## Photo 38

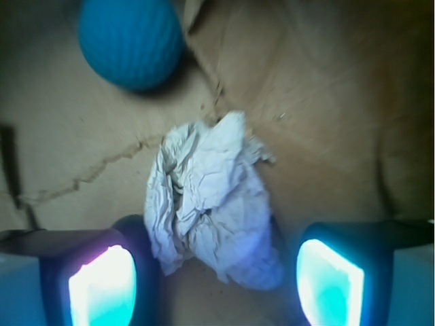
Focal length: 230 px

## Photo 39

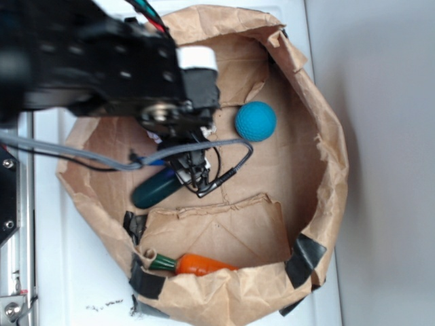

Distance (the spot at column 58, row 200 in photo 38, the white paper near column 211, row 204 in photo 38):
7.7 cm.
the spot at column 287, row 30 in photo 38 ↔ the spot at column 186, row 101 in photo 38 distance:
6.1 cm.
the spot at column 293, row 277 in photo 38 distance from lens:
10.2 cm.
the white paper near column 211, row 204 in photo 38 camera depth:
6.8 cm.
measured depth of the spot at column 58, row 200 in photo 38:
10.0 cm.
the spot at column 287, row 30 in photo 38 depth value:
10.6 cm.
